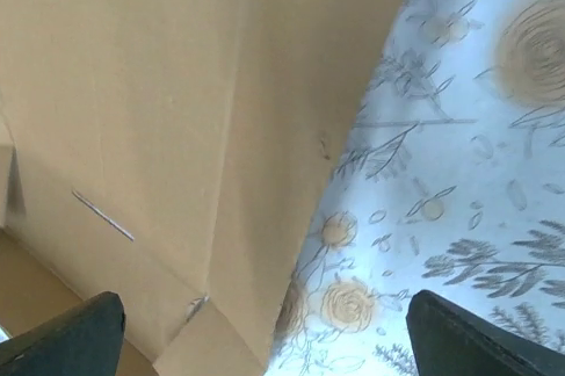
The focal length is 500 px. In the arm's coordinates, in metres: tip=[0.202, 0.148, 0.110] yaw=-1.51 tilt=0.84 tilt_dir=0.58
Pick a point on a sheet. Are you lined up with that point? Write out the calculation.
Sheet: pixel (541, 193)
Spot straight below the gripper: (376, 243)
Offset right in the image ≈ 0.069 m
Offset up in the image ≈ 0.027 m
Image right, in the arm's axes = (cos(yaw), sin(yaw)) = (cos(-1.51), sin(-1.51)) = (0.061, -0.998)
Image up, in the arm's axes = (-sin(yaw), cos(yaw)) = (0.998, 0.061)
Move = offset right × image right + offset up × image up = 0.069 × (0.061, -0.998) + 0.027 × (0.998, 0.061) = (0.031, -0.067) m
Goal = tip + move = (0.202, 0.148) + (0.031, -0.067) = (0.233, 0.081) m
Length of the move = √(0.031² + (-0.067)²) = 0.074 m
Lined up (within 0.02 m)? 0.074 ≥ 0.02, so no
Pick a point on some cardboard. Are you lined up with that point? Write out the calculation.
Cardboard: pixel (131, 88)
Spot straight below the gripper: (376, 243)
Offset right in the image ≈ -0.114 m
Offset up in the image ≈ 0.075 m
Image right, in the arm's axes = (cos(yaw), sin(yaw)) = (cos(-1.51), sin(-1.51)) = (0.061, -0.998)
Image up, in the arm's axes = (-sin(yaw), cos(yaw)) = (0.998, 0.061)
Move = offset right × image right + offset up × image up = -0.114 × (0.061, -0.998) + 0.075 × (0.998, 0.061) = (0.068, 0.118) m
Goal = tip + move = (0.202, 0.148) + (0.068, 0.118) = (0.270, 0.266) m
Length of the move = √(0.068² + 0.118²) = 0.136 m
Lined up (within 0.02 m)? 0.136 ≥ 0.02, so no
